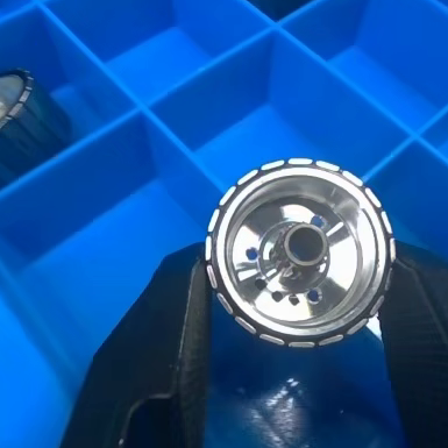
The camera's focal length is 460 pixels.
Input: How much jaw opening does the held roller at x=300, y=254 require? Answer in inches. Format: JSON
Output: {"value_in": 1.5}
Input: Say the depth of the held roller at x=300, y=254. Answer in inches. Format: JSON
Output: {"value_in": 3.7}
